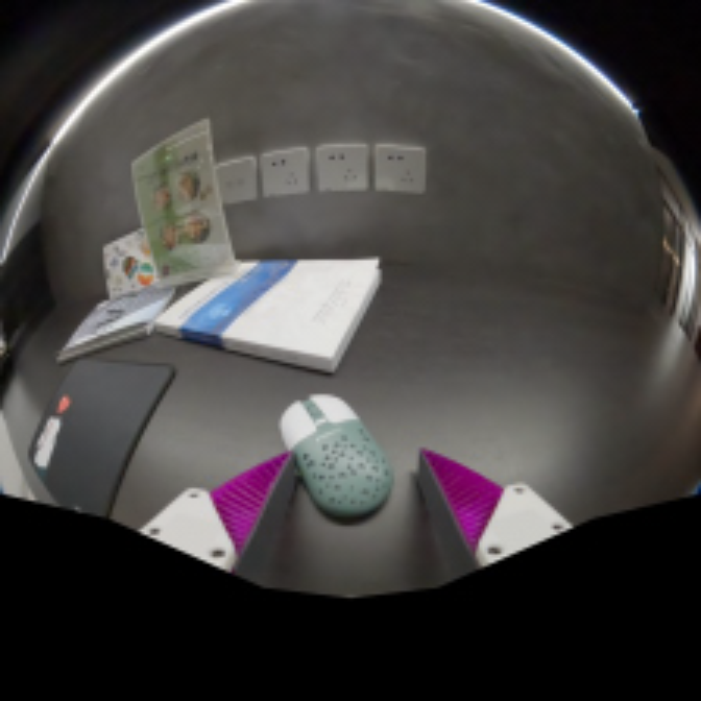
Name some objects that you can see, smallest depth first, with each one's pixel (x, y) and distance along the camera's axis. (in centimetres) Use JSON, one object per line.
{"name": "white wall socket", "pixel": [192, 524], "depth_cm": 7.0}
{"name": "green and white computer mouse", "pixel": [342, 467], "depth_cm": 15.7}
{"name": "white book", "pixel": [283, 311], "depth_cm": 33.1}
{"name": "white wall socket", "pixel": [399, 167], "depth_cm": 39.2}
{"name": "white wall socket", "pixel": [339, 167], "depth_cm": 39.8}
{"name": "white wall socket", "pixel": [283, 173], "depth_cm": 40.6}
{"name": "white wall socket", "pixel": [239, 176], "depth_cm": 40.7}

